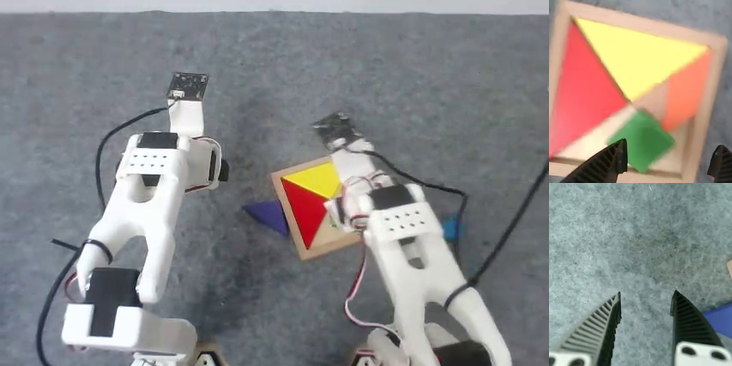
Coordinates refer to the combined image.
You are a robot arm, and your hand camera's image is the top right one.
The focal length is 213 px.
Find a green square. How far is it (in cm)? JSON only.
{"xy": [644, 139], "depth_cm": 15.7}
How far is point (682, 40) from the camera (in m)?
0.161
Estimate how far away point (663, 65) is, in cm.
16.1
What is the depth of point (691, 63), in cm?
16.3
